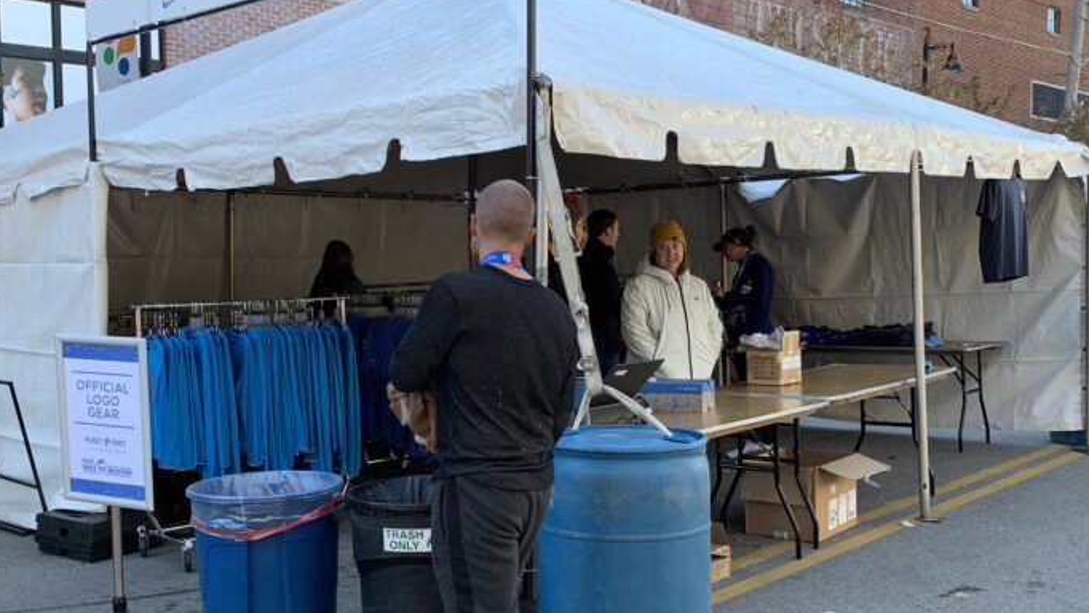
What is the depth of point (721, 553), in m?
6.82
